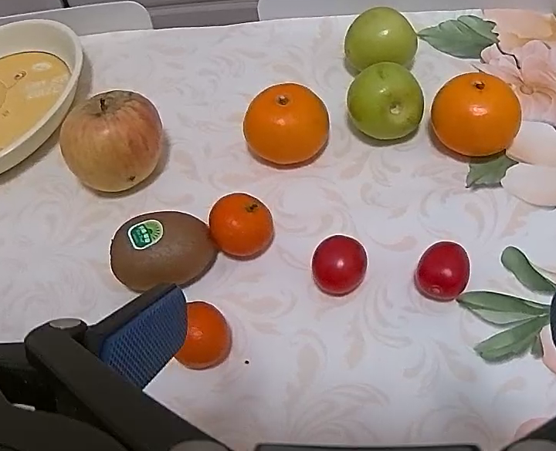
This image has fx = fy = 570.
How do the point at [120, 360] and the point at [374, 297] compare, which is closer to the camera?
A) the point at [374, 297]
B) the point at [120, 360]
B)
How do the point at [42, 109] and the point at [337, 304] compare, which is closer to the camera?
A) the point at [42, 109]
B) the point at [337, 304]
B)
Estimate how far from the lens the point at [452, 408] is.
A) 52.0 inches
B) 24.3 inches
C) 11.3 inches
C)
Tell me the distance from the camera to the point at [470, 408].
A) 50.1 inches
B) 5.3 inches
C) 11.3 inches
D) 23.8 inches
C)
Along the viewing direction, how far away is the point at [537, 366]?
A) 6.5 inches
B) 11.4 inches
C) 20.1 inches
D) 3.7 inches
B)
